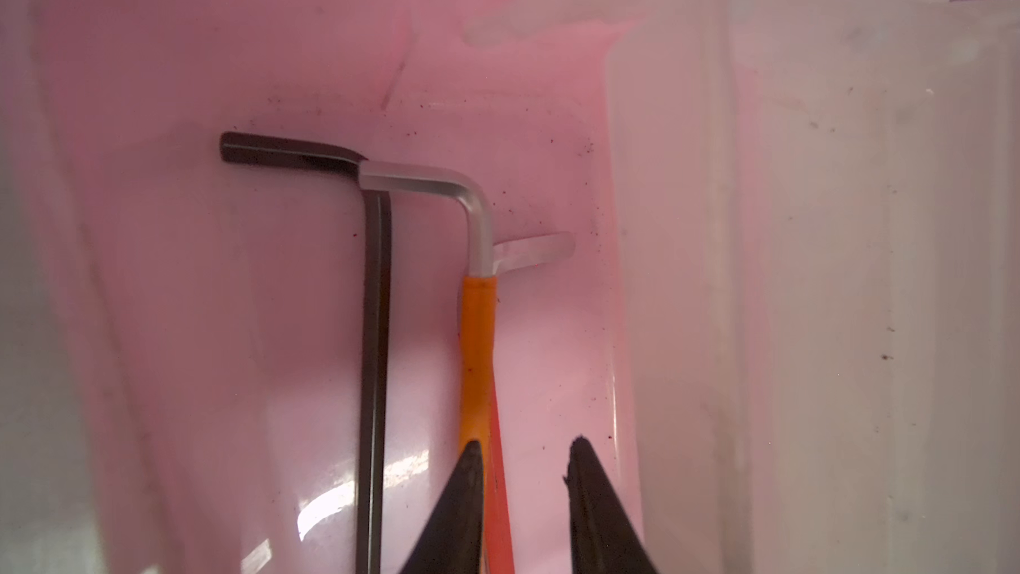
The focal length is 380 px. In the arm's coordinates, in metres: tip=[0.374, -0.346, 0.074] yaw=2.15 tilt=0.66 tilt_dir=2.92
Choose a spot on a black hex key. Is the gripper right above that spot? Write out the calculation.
Black hex key: at (375, 327)
Where the gripper would land: (445, 389)
Error right in the picture ≈ -0.025 m
Error up in the picture ≈ 0.026 m
Picture right, in the arm's axes = (cos(yaw), sin(yaw)) = (cos(2.15), sin(2.15)) = (-0.547, 0.837)
Picture up, in the arm's axes = (-sin(yaw), cos(yaw)) = (-0.837, -0.547)
Move = error right × picture right + error up × picture up = -0.025 × (-0.547, 0.837) + 0.026 × (-0.837, -0.547) = (-0.008, -0.035) m
New position = tip + move = (0.374, -0.346) + (-0.008, -0.035) = (0.366, -0.381) m
Distance to move = √((-0.008)² + (-0.035)²) = 0.036 m
Lined up (within 0.02 m)? 0.036 ≥ 0.02, so no
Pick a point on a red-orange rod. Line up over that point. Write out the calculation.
Red-orange rod: at (502, 503)
Where the gripper would land: (445, 389)
Error right in the picture ≈ 0.024 m
Error up in the picture ≈ -0.049 m
Picture right, in the arm's axes = (cos(yaw), sin(yaw)) = (cos(2.15), sin(2.15)) = (-0.547, 0.837)
Picture up, in the arm's axes = (-sin(yaw), cos(yaw)) = (-0.837, -0.547)
Move = error right × picture right + error up × picture up = 0.024 × (-0.547, 0.837) + (-0.049) × (-0.837, -0.547) = (0.028, 0.047) m
New position = tip + move = (0.374, -0.346) + (0.028, 0.047) = (0.402, -0.299) m
Distance to move = √(0.028² + 0.047²) = 0.055 m
Lined up before the move (within 0.02 m)? 0.055 ≥ 0.02, so no
